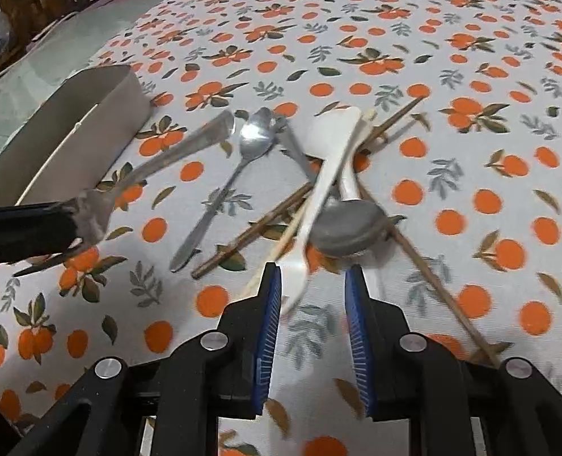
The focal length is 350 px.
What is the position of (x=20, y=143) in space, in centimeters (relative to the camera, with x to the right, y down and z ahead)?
(-28.9, -8.2, 29.6)

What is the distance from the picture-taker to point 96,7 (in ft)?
4.106

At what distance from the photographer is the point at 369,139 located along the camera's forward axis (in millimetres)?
248

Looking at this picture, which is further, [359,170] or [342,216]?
[359,170]

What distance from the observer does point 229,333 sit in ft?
0.283

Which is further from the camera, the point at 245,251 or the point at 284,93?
the point at 284,93

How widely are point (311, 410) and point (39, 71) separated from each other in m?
0.822

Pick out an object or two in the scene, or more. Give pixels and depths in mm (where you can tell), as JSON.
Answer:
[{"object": "metal spoon", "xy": [237, 170], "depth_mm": 260}, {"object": "fork", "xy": [187, 146]}, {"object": "white ladle spoon", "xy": [328, 136], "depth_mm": 236}, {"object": "orange-print cloth", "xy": [512, 124], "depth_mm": 230}]

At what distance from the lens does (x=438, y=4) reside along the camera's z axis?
1.229ft

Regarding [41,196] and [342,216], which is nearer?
[342,216]

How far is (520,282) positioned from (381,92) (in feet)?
0.648

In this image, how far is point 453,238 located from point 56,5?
2.130 m

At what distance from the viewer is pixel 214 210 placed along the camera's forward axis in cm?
24.3

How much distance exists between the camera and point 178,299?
0.209 meters

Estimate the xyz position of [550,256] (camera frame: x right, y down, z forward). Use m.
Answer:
(0.163, 0.023, 0.167)

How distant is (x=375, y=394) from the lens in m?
0.070

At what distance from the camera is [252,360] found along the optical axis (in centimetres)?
7.8

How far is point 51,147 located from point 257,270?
30.5 cm
